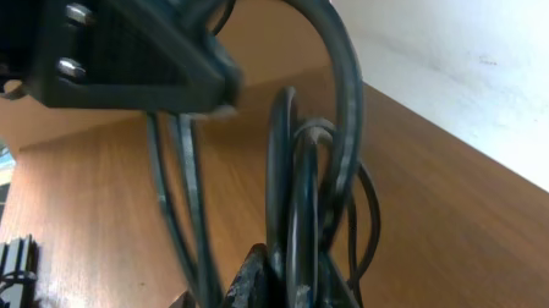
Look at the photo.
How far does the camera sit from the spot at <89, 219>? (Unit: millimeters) I'd say 684 millimeters.
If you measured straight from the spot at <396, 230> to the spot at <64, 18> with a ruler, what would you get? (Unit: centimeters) The distance is about 52.8 centimeters.
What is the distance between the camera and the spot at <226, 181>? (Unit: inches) About 28.6 inches from the camera.
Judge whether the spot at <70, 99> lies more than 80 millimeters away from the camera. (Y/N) Y
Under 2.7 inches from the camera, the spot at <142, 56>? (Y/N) N
